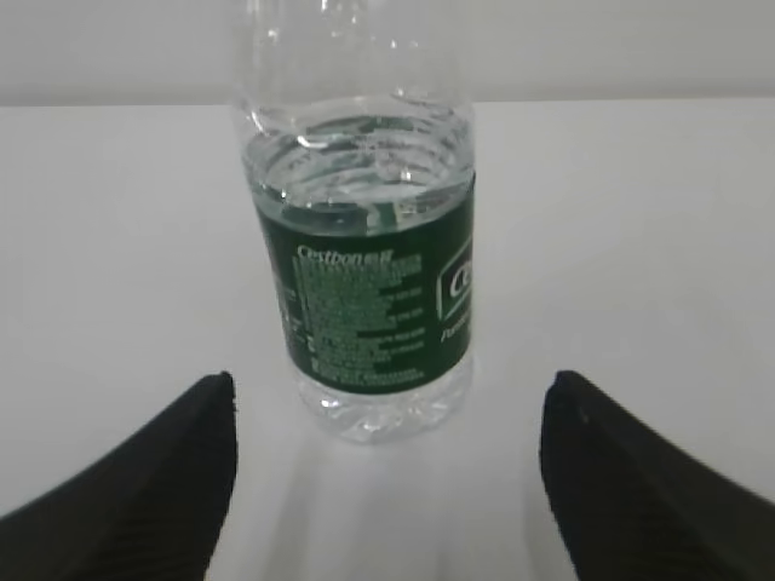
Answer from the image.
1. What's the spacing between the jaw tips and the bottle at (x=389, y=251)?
about 3.6 centimeters
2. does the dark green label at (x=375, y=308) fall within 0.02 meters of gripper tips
no
